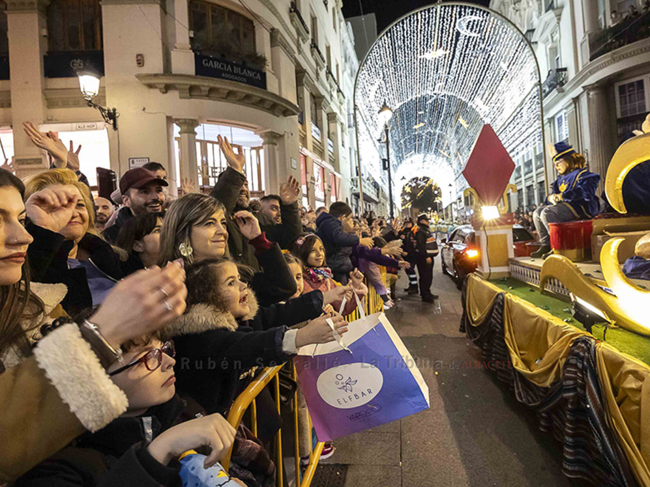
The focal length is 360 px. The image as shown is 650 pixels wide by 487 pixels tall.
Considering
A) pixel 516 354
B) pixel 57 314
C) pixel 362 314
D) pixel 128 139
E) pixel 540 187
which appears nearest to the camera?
pixel 57 314

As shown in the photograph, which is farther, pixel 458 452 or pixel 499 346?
pixel 499 346

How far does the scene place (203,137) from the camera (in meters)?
13.8

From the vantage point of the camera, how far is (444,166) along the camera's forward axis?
53341 millimetres

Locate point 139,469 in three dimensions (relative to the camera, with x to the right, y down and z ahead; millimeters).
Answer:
(-371, 454, 745)

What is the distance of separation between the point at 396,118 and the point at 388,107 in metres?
13.6

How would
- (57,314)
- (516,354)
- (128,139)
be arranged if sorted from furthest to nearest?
(128,139), (516,354), (57,314)

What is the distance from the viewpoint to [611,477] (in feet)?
5.92

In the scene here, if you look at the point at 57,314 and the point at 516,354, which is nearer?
the point at 57,314

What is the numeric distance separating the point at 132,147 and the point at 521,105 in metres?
12.0

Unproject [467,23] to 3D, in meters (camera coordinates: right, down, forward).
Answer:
(4.04, -6.20, 9.93)

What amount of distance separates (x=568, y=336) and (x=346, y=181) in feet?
84.3

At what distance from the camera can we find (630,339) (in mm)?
2267

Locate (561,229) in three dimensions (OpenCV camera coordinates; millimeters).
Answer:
(2980, -175, 4357)

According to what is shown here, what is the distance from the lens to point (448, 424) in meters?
3.04

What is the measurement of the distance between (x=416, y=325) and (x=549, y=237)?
2518 mm

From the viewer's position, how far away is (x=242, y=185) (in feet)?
12.0

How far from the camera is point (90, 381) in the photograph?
66 centimetres

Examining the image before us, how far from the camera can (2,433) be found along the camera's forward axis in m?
0.60

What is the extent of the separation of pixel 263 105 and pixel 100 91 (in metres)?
5.18

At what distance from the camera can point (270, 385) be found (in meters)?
2.09

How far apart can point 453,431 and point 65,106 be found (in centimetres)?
1380
